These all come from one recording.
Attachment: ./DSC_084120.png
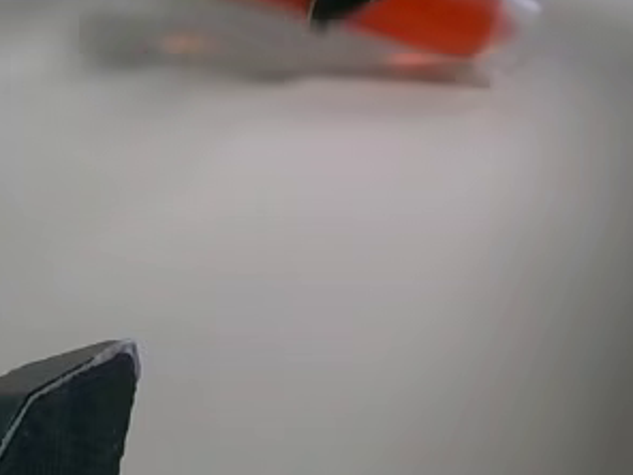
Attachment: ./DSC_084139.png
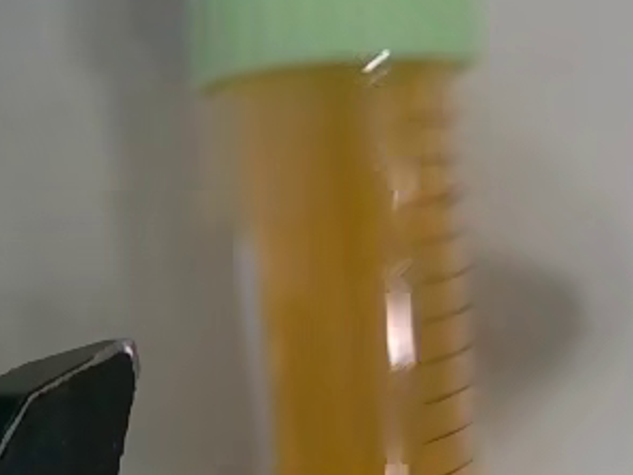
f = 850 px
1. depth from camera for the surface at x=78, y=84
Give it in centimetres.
That's 11.9 centimeters.
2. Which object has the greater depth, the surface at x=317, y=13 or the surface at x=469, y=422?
Looks like the surface at x=469, y=422.
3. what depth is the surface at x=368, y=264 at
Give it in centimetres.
About 10.0 centimeters.
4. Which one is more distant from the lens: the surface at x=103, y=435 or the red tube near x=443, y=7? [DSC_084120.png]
I'd go with the red tube near x=443, y=7.
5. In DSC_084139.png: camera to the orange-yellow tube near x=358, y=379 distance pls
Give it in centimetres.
It's roughly 10.1 centimeters from the lens.
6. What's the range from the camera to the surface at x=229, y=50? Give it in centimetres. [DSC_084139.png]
9.9 centimeters or so.
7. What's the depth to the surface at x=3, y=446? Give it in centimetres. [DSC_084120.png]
Roughly 6.8 centimeters from the viewpoint.
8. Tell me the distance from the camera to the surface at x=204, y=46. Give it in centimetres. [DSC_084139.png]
The camera is 10.2 centimeters from the surface at x=204, y=46.
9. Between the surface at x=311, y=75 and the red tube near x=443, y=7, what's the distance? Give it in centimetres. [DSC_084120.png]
Roughly 4.6 centimeters in a straight line.
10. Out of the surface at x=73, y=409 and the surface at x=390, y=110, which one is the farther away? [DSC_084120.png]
The surface at x=390, y=110 is deeper.
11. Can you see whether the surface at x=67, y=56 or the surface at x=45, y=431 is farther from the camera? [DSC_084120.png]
I'd go with the surface at x=67, y=56.
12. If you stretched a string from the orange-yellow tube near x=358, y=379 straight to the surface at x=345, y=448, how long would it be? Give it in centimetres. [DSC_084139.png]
Best guess: 0.9 centimeters.
